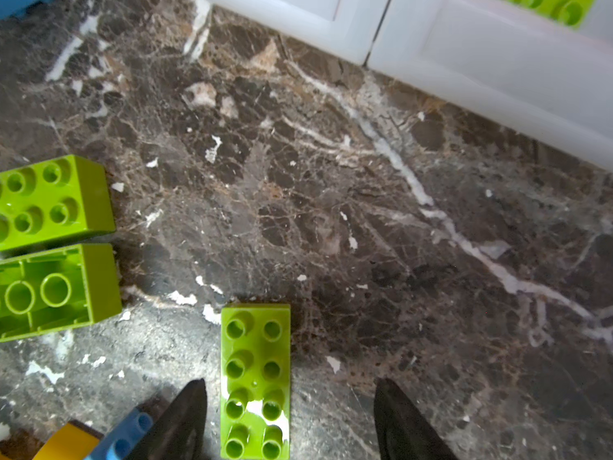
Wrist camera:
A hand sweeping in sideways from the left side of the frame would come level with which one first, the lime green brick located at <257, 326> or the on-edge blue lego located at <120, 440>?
The on-edge blue lego
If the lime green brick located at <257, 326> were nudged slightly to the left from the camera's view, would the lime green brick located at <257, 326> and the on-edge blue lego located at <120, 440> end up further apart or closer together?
Closer together
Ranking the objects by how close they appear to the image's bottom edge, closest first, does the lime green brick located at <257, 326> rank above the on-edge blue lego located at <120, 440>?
No
